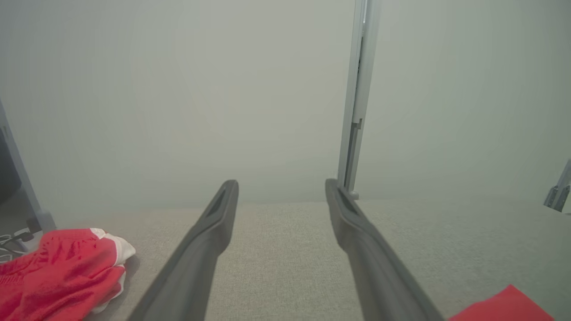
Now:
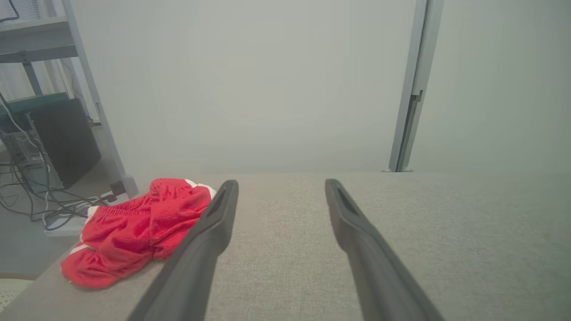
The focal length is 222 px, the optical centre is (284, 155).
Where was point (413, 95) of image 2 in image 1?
[353, 123]
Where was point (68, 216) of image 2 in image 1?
out of view
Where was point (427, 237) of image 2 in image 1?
hidden
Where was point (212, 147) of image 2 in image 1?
[147, 177]
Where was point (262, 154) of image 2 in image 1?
[205, 184]
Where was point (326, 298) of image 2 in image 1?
out of view
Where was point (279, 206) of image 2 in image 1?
hidden
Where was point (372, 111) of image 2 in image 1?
[317, 138]
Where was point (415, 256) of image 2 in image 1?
[347, 310]
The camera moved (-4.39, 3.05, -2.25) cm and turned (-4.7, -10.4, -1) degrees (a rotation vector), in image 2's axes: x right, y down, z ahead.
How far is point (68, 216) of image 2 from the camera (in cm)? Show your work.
Match in image 1: out of view, so can't triangulate
Depth ≈ 102.4 cm
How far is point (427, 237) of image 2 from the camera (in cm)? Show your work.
Match in image 1: hidden, so can't triangulate
Depth ≈ 27.1 cm
